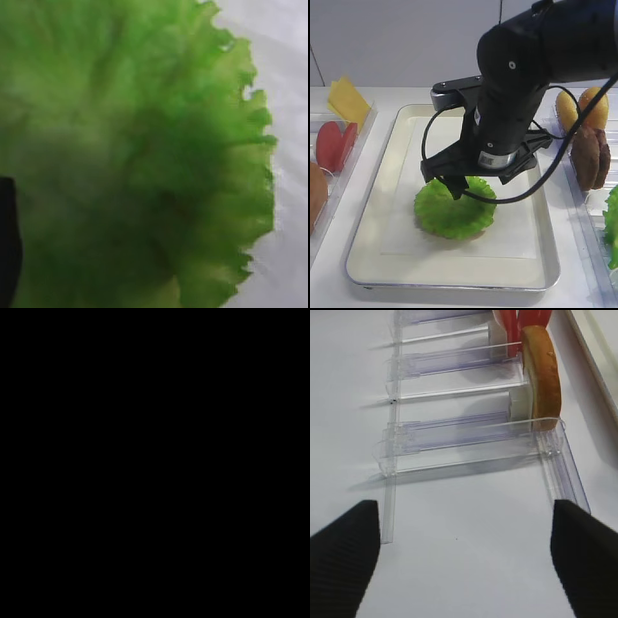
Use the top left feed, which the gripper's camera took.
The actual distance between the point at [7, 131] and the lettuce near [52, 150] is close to 1.3 centimetres.
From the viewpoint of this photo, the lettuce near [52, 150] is 15.0 centimetres away.
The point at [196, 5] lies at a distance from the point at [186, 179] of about 4.5 centimetres.
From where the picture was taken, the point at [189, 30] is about 13.8 centimetres away.
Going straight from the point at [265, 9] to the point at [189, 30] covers 2.9 centimetres.
